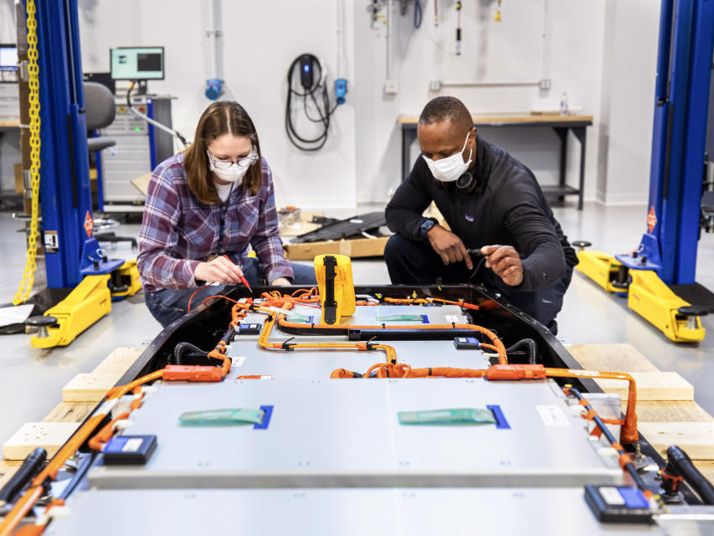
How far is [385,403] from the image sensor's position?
114cm

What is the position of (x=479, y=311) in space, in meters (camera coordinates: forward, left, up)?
(1.90, -0.34, -0.12)

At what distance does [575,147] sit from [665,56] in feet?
12.0

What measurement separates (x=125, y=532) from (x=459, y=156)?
5.26 ft

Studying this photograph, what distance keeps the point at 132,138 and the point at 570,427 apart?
538 centimetres

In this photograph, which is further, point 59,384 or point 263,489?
point 59,384

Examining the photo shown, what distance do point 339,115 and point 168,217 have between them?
14.7 ft

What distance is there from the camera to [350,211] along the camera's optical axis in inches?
254

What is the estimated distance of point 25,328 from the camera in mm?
3119

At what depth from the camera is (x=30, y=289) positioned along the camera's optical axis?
10.4ft

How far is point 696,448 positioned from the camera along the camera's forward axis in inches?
73.4

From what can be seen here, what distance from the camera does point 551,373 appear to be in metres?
1.23

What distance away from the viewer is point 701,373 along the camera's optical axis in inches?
103

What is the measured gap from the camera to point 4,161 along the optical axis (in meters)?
6.75

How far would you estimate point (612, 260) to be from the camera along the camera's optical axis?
3.75m

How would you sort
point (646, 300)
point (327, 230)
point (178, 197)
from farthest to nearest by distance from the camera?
1. point (327, 230)
2. point (646, 300)
3. point (178, 197)

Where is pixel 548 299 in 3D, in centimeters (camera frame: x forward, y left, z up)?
(243, -67, -11)

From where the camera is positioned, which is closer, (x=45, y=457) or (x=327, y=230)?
(x=45, y=457)

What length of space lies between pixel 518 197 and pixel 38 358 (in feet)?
6.60

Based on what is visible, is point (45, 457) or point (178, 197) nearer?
point (45, 457)

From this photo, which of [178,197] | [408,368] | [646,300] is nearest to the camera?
[408,368]

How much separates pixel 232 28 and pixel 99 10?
127 centimetres

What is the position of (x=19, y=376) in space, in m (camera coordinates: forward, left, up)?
(2.63, 1.29, -0.41)
